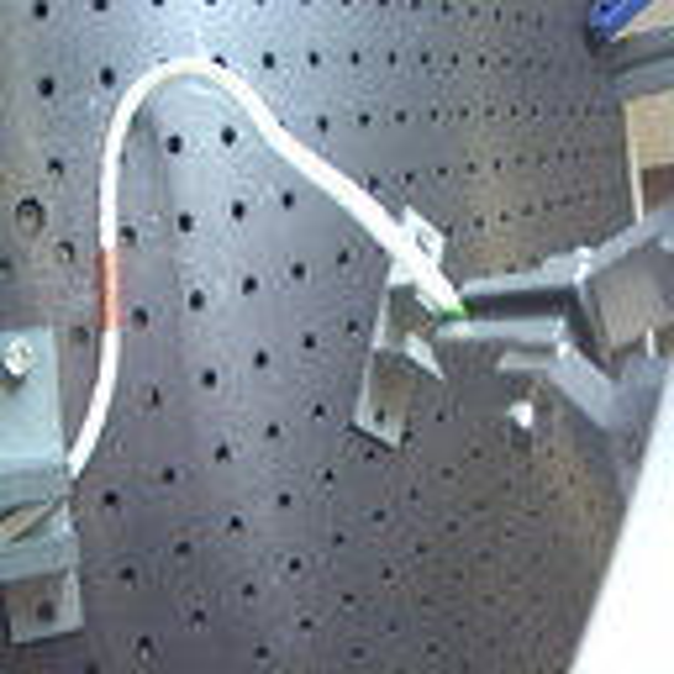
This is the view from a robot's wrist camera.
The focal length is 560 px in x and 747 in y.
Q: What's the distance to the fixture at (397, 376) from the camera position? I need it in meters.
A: Somewhere near 0.28 meters.
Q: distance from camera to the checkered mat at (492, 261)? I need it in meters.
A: I can't spot any checkered mat.
